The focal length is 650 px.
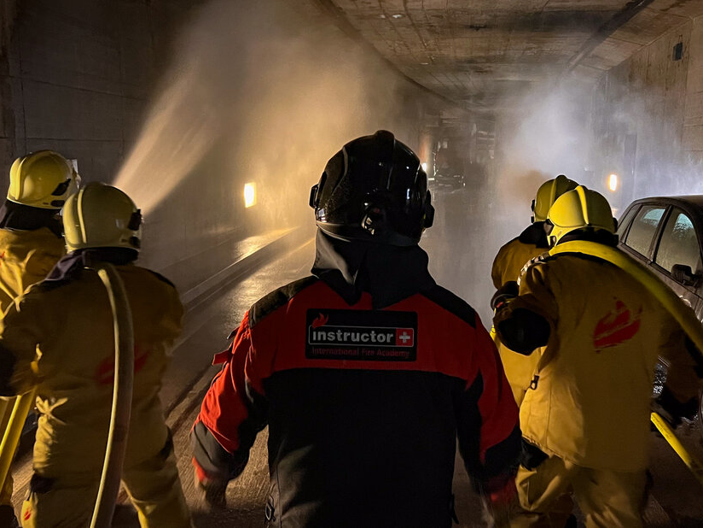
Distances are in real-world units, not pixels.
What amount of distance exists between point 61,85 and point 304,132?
10.7 metres

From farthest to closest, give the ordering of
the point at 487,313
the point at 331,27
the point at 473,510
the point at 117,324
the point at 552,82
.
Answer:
the point at 552,82 > the point at 331,27 > the point at 487,313 > the point at 473,510 > the point at 117,324

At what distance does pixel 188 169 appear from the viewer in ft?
36.5

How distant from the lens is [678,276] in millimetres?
4691

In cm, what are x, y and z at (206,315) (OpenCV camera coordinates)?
(-192, 68, 864)

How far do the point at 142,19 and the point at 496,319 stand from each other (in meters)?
8.38

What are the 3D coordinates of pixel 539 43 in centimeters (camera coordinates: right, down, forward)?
(485, -569, 1653)

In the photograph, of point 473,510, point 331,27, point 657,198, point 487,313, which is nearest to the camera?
point 473,510

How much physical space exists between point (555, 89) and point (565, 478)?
25626 millimetres

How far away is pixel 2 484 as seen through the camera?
2.68 metres

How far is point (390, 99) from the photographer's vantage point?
24991 millimetres

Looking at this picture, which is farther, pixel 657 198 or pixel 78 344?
pixel 657 198

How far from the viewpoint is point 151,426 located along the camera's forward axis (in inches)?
112

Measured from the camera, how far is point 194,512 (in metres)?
3.79

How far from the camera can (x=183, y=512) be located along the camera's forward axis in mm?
2977

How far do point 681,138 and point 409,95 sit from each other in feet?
56.2

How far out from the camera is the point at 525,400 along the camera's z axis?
2930mm

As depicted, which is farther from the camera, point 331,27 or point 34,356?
point 331,27

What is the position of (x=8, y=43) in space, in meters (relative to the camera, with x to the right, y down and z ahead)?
(-3.11, -2.00, 6.00)

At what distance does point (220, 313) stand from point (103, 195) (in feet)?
19.8

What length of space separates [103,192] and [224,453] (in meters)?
1.45

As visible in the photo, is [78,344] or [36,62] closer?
[78,344]

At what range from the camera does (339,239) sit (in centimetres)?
173
